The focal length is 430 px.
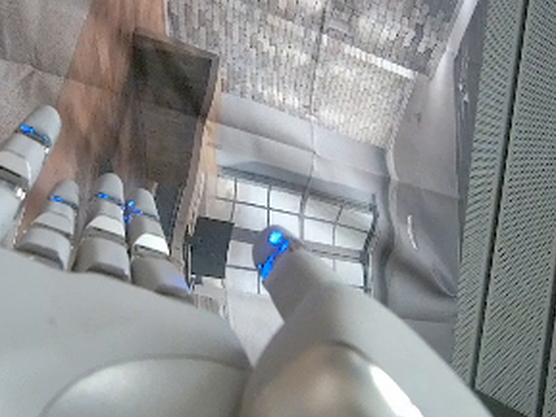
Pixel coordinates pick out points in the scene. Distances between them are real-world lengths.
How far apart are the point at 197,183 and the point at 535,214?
4.288ft

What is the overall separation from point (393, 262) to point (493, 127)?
1104 millimetres

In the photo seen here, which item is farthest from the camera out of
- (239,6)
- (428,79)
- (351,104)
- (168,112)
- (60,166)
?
(428,79)

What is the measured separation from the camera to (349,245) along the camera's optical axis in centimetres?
73.0

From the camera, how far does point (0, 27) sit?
431 millimetres

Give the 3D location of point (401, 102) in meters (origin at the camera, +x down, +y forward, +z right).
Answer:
(-0.168, 0.766, 0.197)

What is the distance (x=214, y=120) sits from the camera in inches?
22.95

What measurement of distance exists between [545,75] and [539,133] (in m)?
0.174

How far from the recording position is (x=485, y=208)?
1668 millimetres

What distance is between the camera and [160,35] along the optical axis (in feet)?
1.733

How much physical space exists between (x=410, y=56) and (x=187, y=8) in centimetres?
40.5

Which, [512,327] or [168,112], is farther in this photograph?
[512,327]

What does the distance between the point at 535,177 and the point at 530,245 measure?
0.645 feet

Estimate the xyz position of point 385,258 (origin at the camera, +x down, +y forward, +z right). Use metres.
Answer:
(0.072, 0.764, 0.166)

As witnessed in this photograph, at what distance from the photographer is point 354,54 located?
2.324 feet

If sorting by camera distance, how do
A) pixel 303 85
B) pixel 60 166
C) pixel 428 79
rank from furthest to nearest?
pixel 428 79 → pixel 303 85 → pixel 60 166

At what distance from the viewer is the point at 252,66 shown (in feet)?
1.998

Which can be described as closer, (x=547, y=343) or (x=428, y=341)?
(x=428, y=341)

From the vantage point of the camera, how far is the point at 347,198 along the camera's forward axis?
2.296 ft

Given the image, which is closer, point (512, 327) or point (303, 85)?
point (303, 85)

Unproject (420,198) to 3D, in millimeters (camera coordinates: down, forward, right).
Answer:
(-20, 798, 230)

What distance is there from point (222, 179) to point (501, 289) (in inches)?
51.47

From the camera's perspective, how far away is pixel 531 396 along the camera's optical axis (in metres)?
1.514
